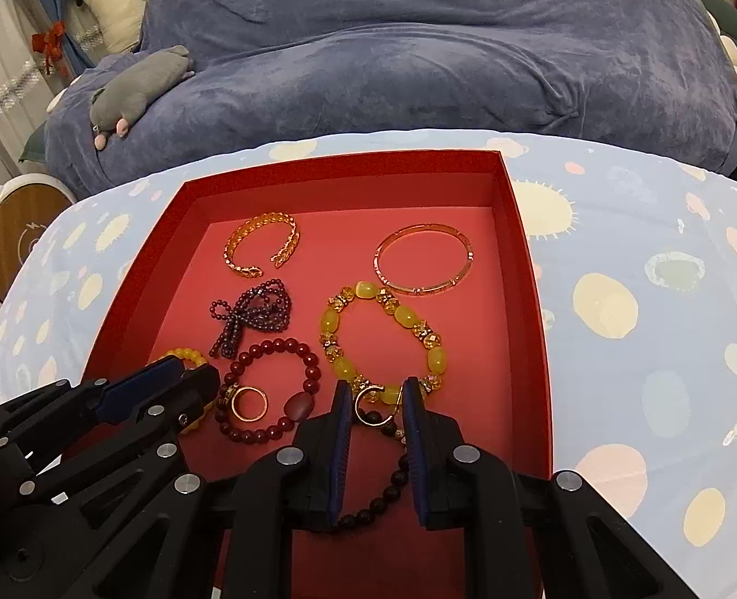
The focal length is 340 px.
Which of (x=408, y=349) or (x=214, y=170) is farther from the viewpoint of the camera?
(x=214, y=170)

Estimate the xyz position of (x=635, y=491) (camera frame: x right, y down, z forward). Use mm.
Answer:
(132, 95, 107)

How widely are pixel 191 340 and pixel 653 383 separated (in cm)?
28.9

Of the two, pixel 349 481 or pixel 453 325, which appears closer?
pixel 349 481

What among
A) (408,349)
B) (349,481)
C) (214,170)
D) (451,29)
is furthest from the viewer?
(451,29)

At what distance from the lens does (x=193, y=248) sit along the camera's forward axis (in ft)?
0.83

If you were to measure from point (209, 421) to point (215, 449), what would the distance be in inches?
0.70

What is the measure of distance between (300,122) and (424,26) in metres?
0.47

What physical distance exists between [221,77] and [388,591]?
1.13m

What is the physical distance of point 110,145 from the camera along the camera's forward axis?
0.76 metres

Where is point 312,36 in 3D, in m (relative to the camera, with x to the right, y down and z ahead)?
(-0.187, -0.842, 0.831)

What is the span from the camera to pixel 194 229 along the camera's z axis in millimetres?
252

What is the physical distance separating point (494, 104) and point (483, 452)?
2.372ft

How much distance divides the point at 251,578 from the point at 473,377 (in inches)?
5.53

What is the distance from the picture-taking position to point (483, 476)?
0.213ft

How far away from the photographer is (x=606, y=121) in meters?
0.53

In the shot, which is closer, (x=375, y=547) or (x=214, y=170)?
(x=375, y=547)

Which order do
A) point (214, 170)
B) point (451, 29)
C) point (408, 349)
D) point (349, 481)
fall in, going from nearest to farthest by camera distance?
point (349, 481) < point (408, 349) < point (214, 170) < point (451, 29)

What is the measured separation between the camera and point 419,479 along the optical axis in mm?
71

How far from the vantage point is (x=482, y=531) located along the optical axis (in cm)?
4.9

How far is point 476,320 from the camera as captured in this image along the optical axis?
178 millimetres

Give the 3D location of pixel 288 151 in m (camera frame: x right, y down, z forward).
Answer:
(-0.083, -0.153, 0.319)

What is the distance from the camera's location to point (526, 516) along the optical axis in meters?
0.06
